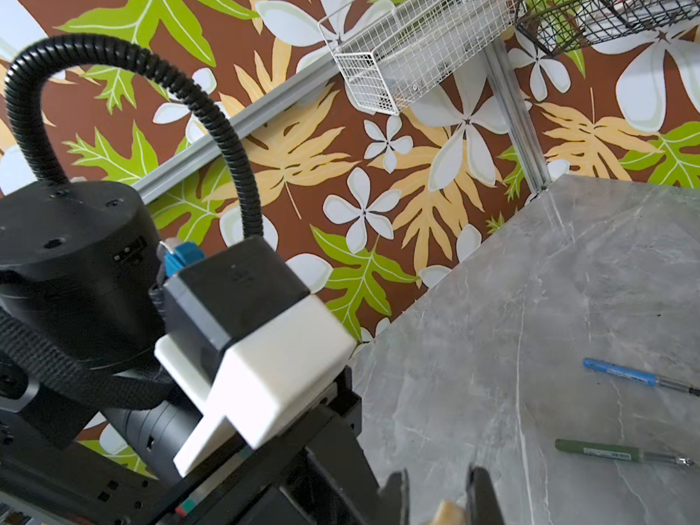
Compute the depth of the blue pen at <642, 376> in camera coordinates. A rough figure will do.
36 cm

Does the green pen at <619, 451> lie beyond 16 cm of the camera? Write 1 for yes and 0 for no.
1

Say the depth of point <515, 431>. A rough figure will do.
41 cm

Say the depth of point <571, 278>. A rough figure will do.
53 cm

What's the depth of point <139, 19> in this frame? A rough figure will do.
59 cm

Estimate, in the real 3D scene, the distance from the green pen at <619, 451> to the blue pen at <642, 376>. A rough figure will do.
8 cm

